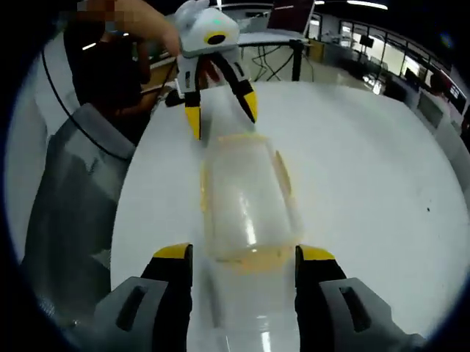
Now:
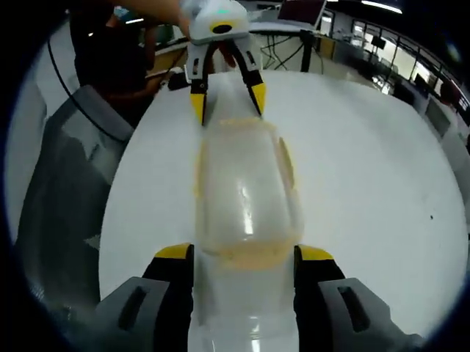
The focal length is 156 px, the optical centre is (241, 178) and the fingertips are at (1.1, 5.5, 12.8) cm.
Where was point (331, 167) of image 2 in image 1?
[325, 173]
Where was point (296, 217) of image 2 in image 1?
[295, 222]
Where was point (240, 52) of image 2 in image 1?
[229, 64]
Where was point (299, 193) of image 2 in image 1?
[296, 200]
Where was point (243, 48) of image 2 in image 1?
[231, 60]
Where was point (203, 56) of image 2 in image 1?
[194, 69]
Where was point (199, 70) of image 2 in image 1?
[191, 83]
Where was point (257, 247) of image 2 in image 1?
[261, 251]
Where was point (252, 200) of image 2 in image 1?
[253, 209]
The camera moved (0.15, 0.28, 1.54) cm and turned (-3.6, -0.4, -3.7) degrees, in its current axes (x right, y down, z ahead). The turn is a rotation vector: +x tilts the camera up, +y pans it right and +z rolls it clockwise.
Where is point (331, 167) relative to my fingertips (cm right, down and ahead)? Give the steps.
In image 1: (325, 173)
Lens distortion: too large to triangulate
Depth ≈ 18.6 cm
Right of the camera ≈ 12.2 cm
Down from the camera ≈ -1.5 cm
Offset = (right, down, depth) - fingertips = (12.2, -1.5, 18.6) - (1.1, 5.5, 12.8) = (11.1, -7.0, 5.8) cm
Between the fingers? no
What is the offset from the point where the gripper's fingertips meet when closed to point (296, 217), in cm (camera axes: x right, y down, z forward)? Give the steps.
In image 1: (295, 222)
Lens distortion: small
With the camera's turn undone = (295, 222) rotated by (3.6, 0.4, 3.7) degrees = (293, 215)
Parallax in x = 293 - 296 = -3 px, too small to triangulate
Depth ≈ 15.3 cm
Right of the camera ≈ 5.8 cm
Down from the camera ≈ 4.1 cm
Offset = (right, down, depth) - fingertips = (5.8, 4.1, 15.3) - (1.1, 5.5, 12.8) = (4.7, -1.4, 2.5) cm
Between the fingers? no
